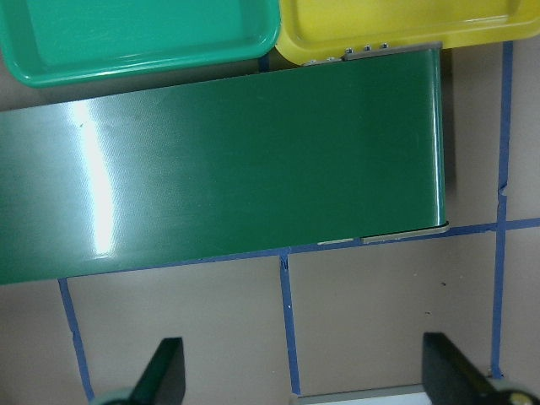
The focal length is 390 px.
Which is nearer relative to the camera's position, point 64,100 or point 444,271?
point 64,100

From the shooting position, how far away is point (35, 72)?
35.9 cm

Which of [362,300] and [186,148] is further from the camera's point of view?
[362,300]

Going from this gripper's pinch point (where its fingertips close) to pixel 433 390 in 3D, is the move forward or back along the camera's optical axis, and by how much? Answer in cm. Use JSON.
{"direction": "back", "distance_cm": 2.5}

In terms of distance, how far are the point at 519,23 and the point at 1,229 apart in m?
0.491

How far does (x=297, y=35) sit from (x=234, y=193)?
0.159 m

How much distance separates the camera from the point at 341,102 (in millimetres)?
321

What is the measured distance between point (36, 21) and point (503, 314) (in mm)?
577

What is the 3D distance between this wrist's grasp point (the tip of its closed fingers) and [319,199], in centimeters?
19.1

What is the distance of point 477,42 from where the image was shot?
0.349 metres

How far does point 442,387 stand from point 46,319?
1.474ft

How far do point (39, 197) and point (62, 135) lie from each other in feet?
0.193

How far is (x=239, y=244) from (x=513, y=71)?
31.4 cm

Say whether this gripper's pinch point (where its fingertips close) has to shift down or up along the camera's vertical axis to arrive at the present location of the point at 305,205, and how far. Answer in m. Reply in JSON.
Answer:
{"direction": "up", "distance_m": 0.055}

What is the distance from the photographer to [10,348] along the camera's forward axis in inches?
17.85

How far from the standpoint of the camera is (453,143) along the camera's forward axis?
399 millimetres

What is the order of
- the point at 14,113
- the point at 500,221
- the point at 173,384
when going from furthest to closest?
the point at 500,221, the point at 14,113, the point at 173,384

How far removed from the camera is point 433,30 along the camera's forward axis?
1.167 feet

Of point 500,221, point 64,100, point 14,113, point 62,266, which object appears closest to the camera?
point 14,113

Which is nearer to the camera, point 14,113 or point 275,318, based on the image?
point 14,113

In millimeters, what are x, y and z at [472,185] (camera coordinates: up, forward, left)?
(18, 411, -210)

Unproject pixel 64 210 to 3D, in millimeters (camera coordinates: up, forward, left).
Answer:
(-7, 339, 179)

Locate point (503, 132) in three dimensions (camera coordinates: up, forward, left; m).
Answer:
(0.072, 0.397, -0.235)

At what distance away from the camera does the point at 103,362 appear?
0.460 metres

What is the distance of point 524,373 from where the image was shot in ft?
1.550

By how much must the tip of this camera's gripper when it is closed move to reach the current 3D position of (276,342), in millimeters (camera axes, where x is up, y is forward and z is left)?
(-104, 296, 7)

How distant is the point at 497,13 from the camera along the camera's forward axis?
366 millimetres
